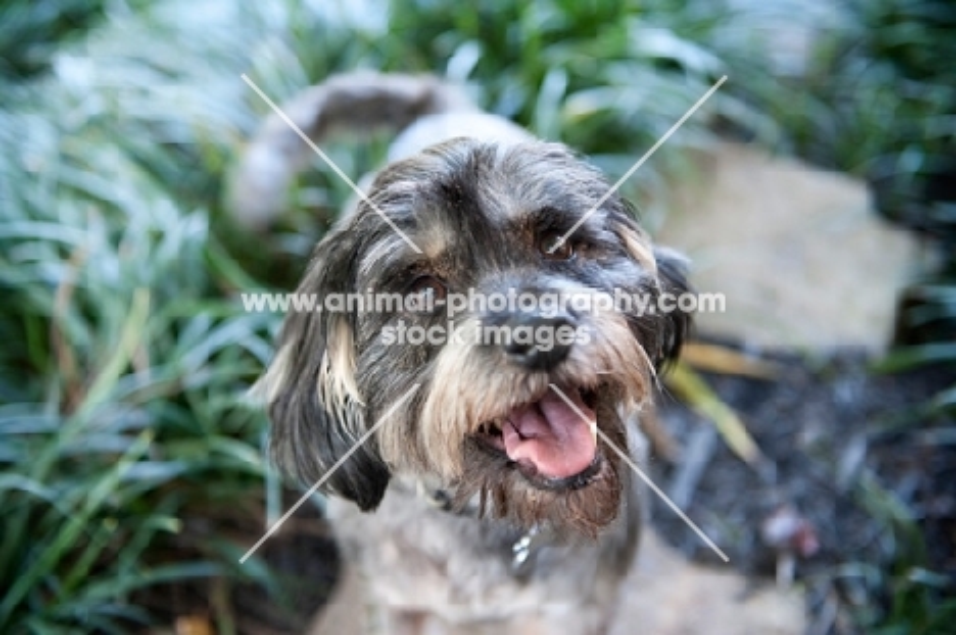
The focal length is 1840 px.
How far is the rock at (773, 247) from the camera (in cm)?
98.8
